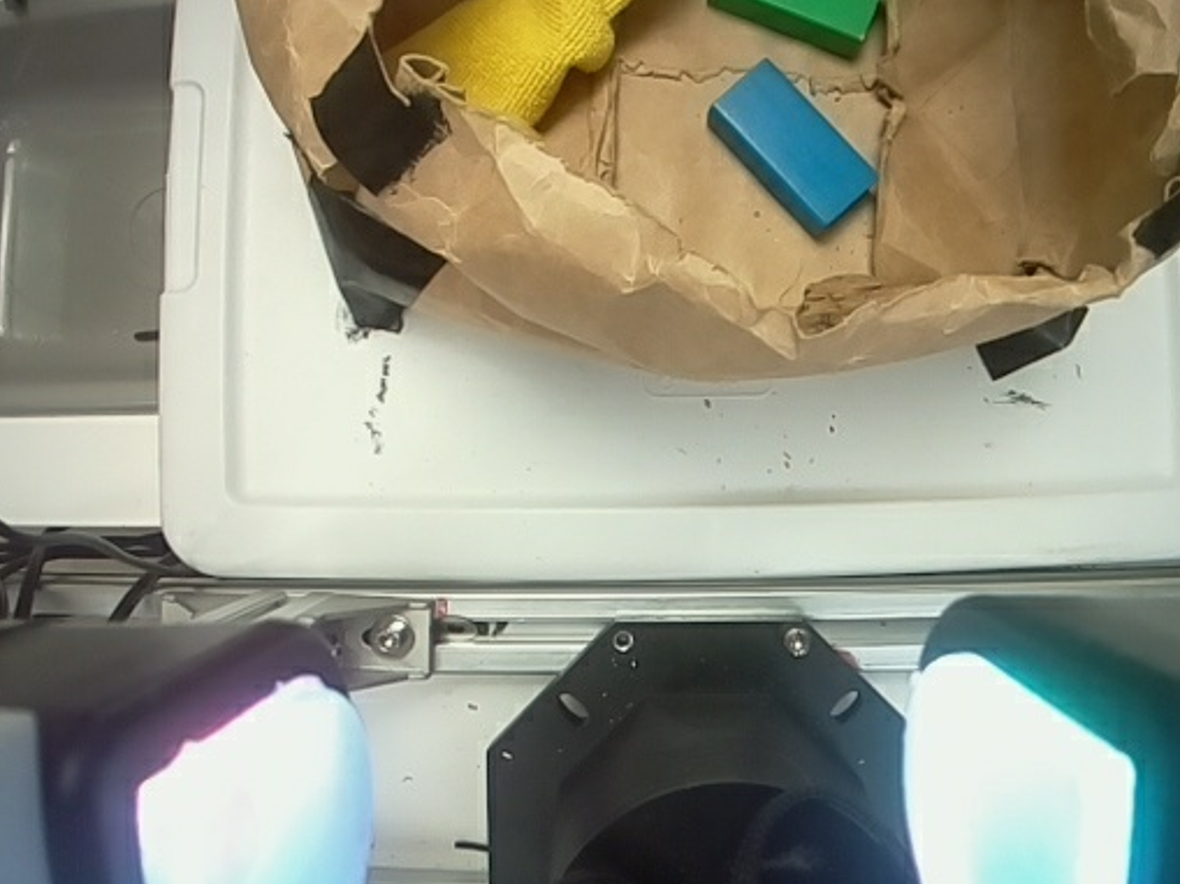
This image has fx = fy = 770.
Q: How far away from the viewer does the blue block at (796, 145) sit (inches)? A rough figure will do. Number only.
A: 11
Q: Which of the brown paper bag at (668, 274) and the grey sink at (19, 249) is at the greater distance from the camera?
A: grey sink
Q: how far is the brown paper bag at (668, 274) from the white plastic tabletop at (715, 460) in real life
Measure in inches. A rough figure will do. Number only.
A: 5
